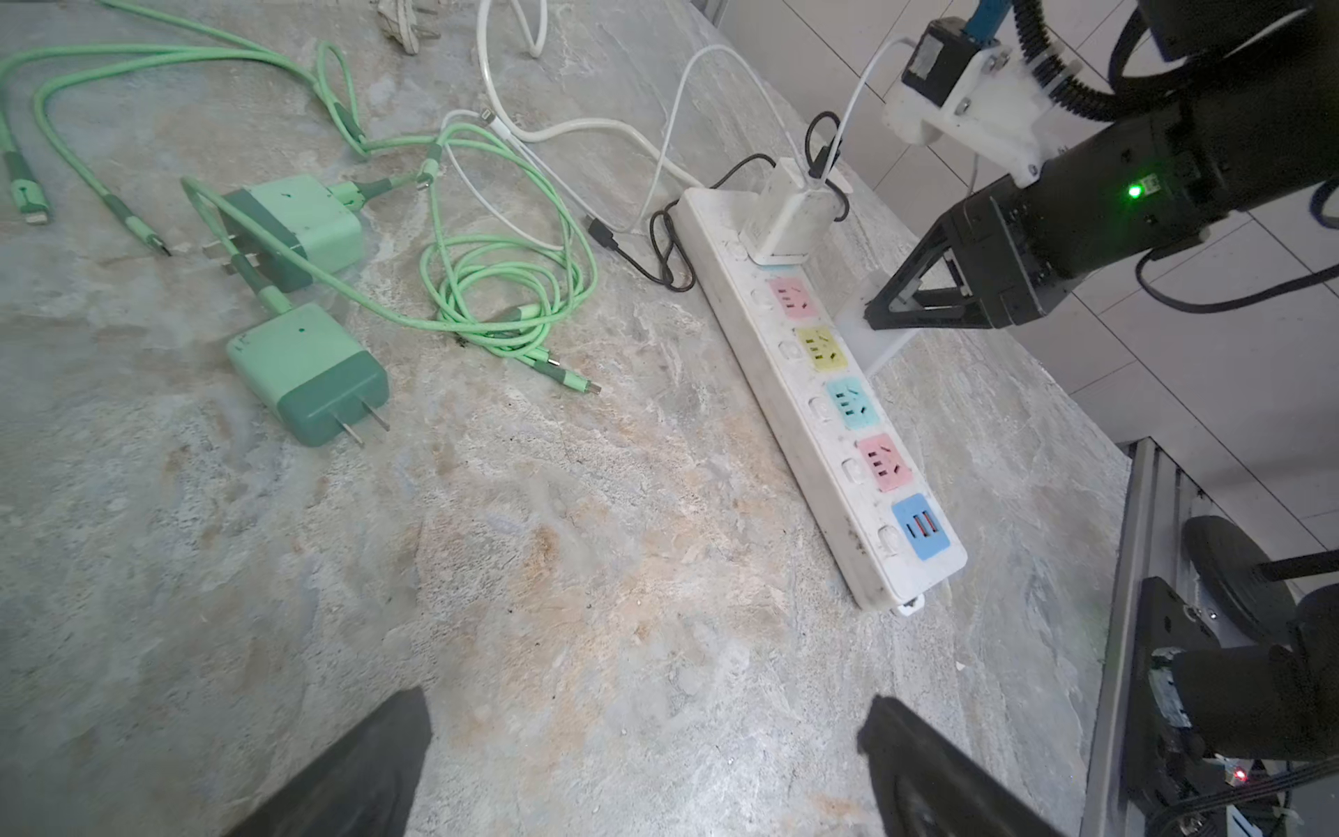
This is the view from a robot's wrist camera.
Of the two upright gridlines in a rule-of-thirds overlay, which one, right or left, is closer to the plug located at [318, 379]?
A. left
B. right
A. left

Would turning the camera to the right make the long white plastic power strip drift toward the edge of the frame?
A. no
B. yes
A. no

If the picture were rotated 270 degrees clockwise, would the plug appear below or above the long white plastic power strip?
A. above
B. below
B. below

Which statement about distance from the camera is false: the plug is nearer or the white adapter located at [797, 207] is nearer?
A. the plug is nearer
B. the white adapter is nearer
B. the white adapter is nearer

When handing tools across in bottom-to-top image order, which of the white adapter or the plug passes over first?
A. the plug
B. the white adapter
A. the plug

